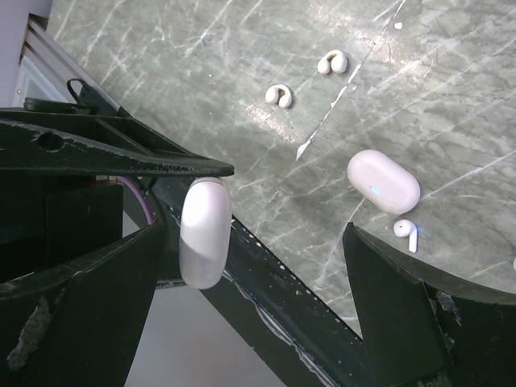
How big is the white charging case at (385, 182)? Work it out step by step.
True size ≈ 6.6 cm
Opposite edges: (353, 157), (413, 205)
Size in pixels = √((413 − 353)² + (205 − 157)²) = 77 px
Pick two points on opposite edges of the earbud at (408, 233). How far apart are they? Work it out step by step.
True size ≈ 2.7 cm
Opposite edges: (397, 221), (417, 243)
Size in pixels = √((417 − 397)² + (243 − 221)²) = 30 px
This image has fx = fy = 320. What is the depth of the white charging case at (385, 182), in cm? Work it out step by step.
Distance from the camera = focal length × true size ÷ size in pixels = 320 × 6.6 ÷ 77 = 27.4 cm
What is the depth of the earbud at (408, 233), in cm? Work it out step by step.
Distance from the camera = focal length × true size ÷ size in pixels = 320 × 2.7 ÷ 30 = 28.8 cm
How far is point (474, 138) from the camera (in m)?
0.256
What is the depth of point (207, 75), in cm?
38.0
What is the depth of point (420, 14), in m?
0.264
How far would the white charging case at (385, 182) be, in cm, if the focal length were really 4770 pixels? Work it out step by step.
Distance from the camera = focal length × true size ÷ size in pixels = 4770 × 6.6 ÷ 77 = 408.9 cm
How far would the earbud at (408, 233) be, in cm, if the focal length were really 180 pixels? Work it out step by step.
Distance from the camera = focal length × true size ÷ size in pixels = 180 × 2.7 ÷ 30 = 16.2 cm
